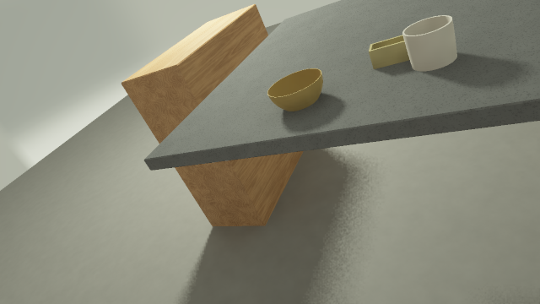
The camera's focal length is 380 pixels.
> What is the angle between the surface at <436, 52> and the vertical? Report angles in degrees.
Around 2 deg.
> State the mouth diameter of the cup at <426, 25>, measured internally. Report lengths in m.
Around 0.068 m.
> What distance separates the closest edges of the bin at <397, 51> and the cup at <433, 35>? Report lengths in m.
Around 0.008 m.
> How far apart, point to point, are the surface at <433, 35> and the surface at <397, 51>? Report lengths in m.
Around 0.097 m.
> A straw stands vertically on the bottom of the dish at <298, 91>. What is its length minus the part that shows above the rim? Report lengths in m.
Around 0.032 m.
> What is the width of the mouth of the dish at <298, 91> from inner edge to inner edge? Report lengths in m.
Around 0.101 m.
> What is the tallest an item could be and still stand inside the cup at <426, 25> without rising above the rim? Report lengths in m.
Around 0.057 m.
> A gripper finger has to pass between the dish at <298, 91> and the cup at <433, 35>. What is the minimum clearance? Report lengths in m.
Around 0.143 m.
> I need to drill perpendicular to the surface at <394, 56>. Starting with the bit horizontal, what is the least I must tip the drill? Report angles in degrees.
Around 0 deg.
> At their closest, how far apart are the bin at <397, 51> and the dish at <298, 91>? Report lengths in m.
Around 0.091 m.
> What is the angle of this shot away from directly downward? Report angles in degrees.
Around 63 deg.
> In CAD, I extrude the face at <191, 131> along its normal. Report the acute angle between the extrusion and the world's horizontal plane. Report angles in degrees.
Around 90 deg.
